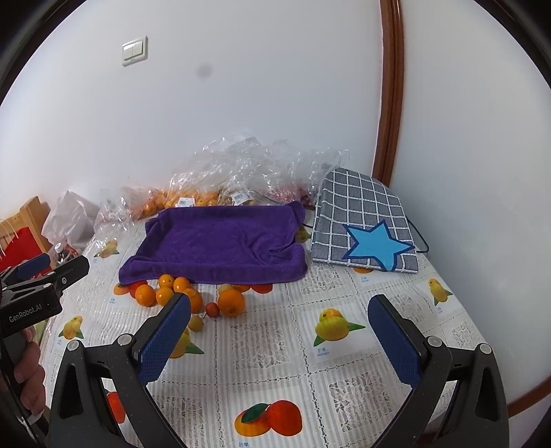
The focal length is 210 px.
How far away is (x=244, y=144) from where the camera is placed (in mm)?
588

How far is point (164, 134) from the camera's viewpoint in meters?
0.534

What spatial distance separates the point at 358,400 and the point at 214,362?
0.206m

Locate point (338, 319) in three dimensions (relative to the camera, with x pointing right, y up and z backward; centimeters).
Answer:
(9.4, -13.7, -31.2)

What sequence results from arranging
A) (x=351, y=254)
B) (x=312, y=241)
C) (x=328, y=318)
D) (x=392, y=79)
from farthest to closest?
(x=392, y=79) → (x=312, y=241) → (x=351, y=254) → (x=328, y=318)

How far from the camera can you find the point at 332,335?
28.6cm

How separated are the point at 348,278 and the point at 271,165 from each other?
1.189 ft

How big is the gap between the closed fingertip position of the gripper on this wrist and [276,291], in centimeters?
24.0

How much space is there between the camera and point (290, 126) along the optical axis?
594 millimetres

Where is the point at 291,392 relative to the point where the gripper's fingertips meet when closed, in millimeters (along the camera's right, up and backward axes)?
(14, -168, -90)

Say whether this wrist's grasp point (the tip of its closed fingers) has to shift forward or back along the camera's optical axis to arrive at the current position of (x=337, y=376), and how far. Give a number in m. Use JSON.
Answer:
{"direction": "forward", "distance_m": 0.104}

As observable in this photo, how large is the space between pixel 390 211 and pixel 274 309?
386 millimetres

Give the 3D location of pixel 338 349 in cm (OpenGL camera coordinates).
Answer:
(8.4, -16.6, -26.6)

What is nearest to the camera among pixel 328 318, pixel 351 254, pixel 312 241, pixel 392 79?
pixel 328 318

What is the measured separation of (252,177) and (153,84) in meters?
0.443

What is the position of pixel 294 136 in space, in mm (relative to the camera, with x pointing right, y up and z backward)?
(47, 306, -615)

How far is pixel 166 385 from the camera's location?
207 mm

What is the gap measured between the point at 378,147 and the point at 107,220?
89.5 cm

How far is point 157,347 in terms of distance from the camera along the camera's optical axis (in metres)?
0.067

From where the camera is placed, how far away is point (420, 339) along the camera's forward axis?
0.064m

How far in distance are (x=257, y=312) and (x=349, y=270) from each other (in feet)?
0.641

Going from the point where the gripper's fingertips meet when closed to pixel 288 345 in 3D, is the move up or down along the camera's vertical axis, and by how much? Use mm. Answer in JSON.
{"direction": "down", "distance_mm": 123}

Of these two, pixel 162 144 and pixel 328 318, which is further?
pixel 162 144

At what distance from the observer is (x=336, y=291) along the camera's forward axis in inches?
14.03

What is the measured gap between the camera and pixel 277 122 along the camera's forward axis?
0.582 m

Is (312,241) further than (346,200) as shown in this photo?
No

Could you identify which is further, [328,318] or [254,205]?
[254,205]
